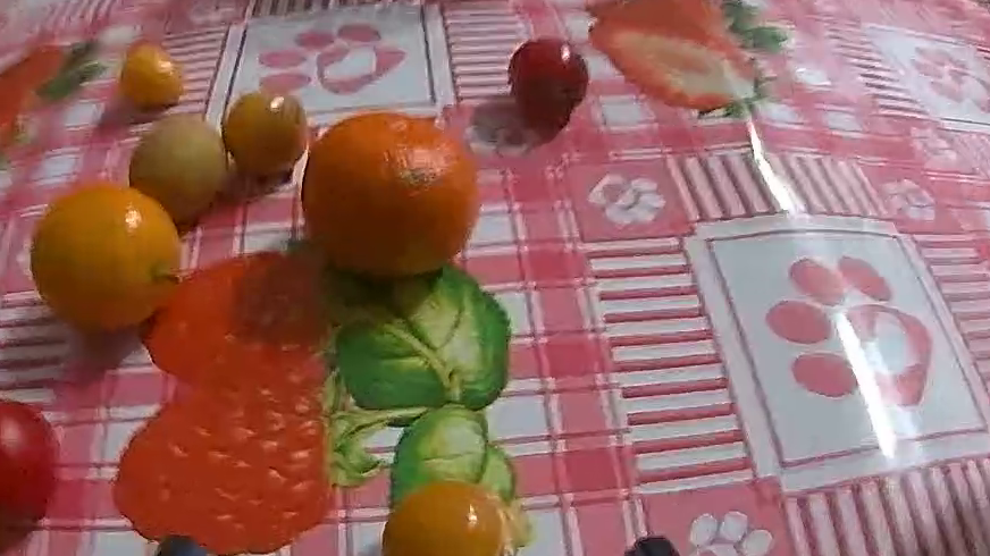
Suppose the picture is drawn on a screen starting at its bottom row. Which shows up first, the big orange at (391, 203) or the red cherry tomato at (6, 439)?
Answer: the red cherry tomato
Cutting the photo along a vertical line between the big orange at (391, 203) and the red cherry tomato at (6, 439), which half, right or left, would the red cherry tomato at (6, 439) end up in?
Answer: left
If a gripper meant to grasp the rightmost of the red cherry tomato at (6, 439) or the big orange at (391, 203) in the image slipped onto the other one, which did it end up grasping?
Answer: the red cherry tomato
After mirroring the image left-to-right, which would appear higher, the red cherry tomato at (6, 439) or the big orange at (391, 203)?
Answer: the big orange
